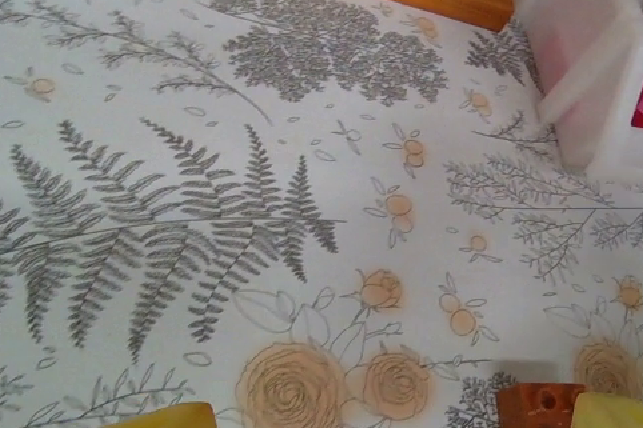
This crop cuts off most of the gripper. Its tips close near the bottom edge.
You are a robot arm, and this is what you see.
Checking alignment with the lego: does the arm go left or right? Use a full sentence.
To grasp the lego, the jaws have to slide right.
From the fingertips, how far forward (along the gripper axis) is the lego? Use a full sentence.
In the pointing direction, the distance still to close between the jaws and the lego is 7.6 centimeters.
